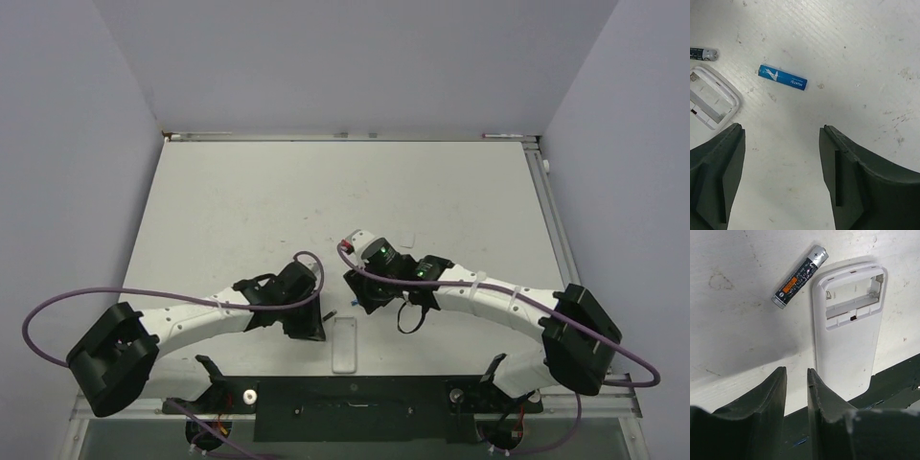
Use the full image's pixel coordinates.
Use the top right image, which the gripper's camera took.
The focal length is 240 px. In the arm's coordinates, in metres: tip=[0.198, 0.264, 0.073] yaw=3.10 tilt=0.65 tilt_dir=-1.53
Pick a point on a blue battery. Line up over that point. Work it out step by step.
Blue battery: pixel (782, 77)
Spot straight below the gripper: (787, 103)
Error right in the picture ≈ -0.003 m
Error up in the picture ≈ 0.025 m
Picture right, in the arm's axes = (cos(yaw), sin(yaw)) = (cos(3.10), sin(3.10)) = (-0.999, 0.042)
Picture up, in the arm's axes = (-sin(yaw), cos(yaw)) = (-0.042, -0.999)
Move = error right × picture right + error up × picture up = -0.003 × (-0.999, 0.042) + 0.025 × (-0.042, -0.999) = (0.002, -0.025) m
Goal = tip + move = (0.198, 0.264) + (0.002, -0.025) = (0.200, 0.239) m
Length of the move = √(0.002² + (-0.025)²) = 0.025 m
Lined up already (within 0.02 m)? 0.025 ≥ 0.02, so no
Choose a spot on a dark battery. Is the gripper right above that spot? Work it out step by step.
Dark battery: pixel (691, 52)
Spot straight below the gripper: (787, 103)
Error right in the picture ≈ -0.080 m
Error up in the picture ≈ 0.046 m
Picture right, in the arm's axes = (cos(yaw), sin(yaw)) = (cos(3.10), sin(3.10)) = (-0.999, 0.042)
Picture up, in the arm's axes = (-sin(yaw), cos(yaw)) = (-0.042, -0.999)
Move = error right × picture right + error up × picture up = -0.080 × (-0.999, 0.042) + 0.046 × (-0.042, -0.999) = (0.078, -0.049) m
Goal = tip + move = (0.198, 0.264) + (0.078, -0.049) = (0.276, 0.215) m
Length of the move = √(0.078² + (-0.049)²) = 0.092 m
Lined up (within 0.02 m)? 0.092 ≥ 0.02, so no
